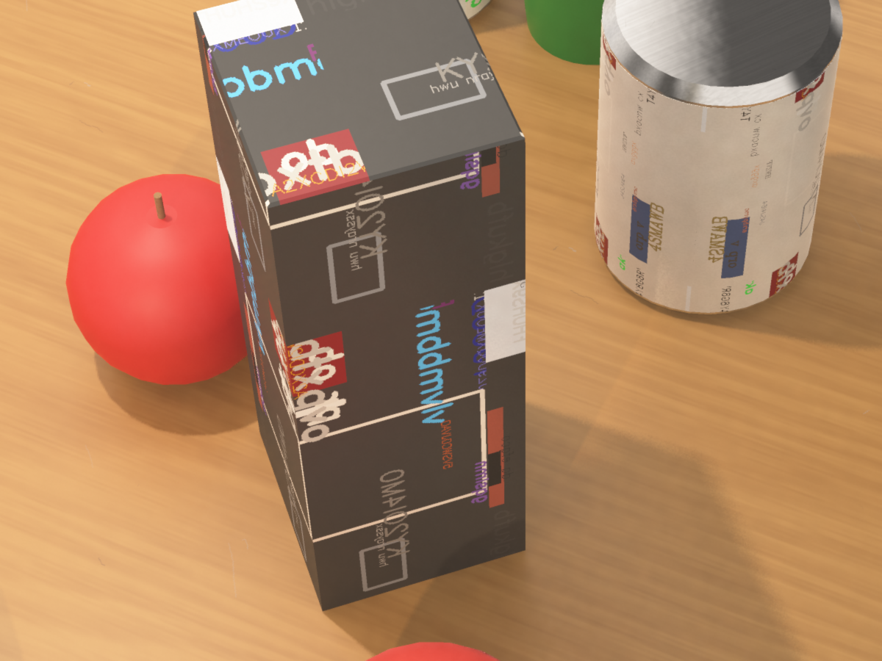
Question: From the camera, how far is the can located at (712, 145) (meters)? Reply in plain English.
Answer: Approximately 0.717 m.

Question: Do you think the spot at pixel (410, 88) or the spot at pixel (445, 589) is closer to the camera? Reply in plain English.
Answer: The spot at pixel (410, 88) is nearer the lens.

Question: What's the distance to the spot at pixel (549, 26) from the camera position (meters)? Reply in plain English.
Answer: 0.850 m, roughly.

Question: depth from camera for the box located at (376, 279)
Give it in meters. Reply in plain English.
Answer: It's roughly 0.604 m from the lens.

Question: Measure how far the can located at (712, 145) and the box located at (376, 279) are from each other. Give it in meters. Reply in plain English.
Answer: About 0.156 m.

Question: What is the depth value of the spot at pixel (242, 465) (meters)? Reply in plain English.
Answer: Around 0.757 m.

